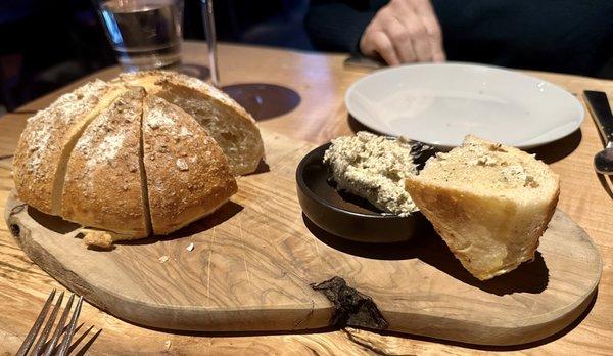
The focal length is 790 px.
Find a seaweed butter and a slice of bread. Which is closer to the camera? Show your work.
Seaweed butter: at (373, 170), depth ~ 51.3 cm
Slice of bread: at (487, 203), depth ~ 45.4 cm
Depths: 45.4 < 51.3
Closer to the camera: slice of bread
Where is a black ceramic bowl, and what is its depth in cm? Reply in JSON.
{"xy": [346, 207], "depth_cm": 52.8}
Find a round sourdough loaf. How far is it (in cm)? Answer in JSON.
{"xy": [136, 154], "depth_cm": 52.4}
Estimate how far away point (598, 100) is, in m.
0.692
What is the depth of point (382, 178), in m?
0.505
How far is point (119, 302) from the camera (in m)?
0.473
